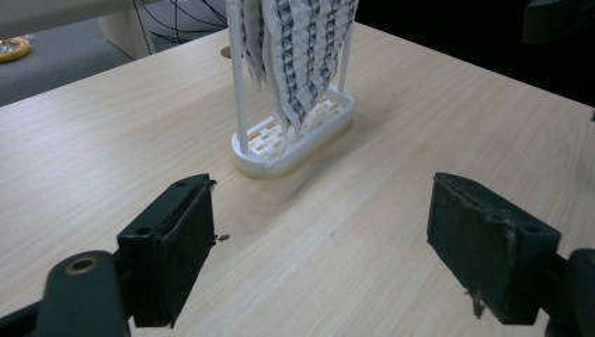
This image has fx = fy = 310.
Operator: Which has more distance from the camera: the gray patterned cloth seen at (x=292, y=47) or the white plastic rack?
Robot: the white plastic rack
